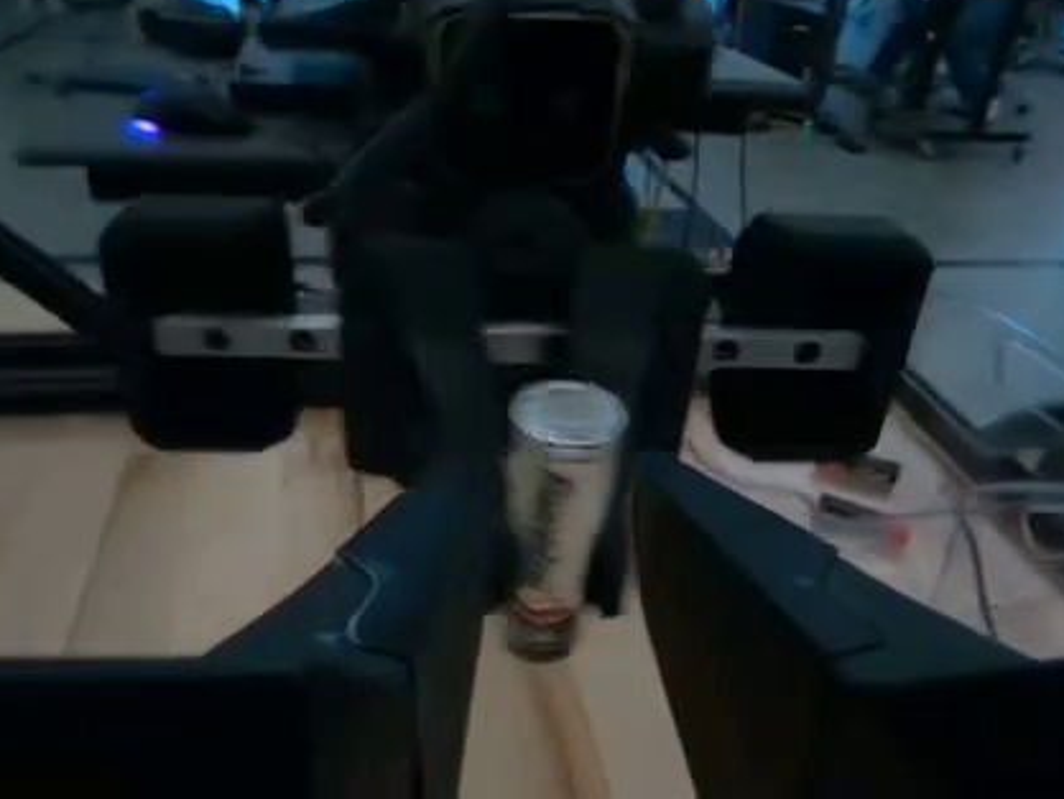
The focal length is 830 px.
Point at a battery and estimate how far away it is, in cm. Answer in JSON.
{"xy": [565, 414], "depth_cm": 11.1}
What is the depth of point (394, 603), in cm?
6.5
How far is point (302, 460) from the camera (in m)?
0.50
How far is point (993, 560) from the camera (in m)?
0.46
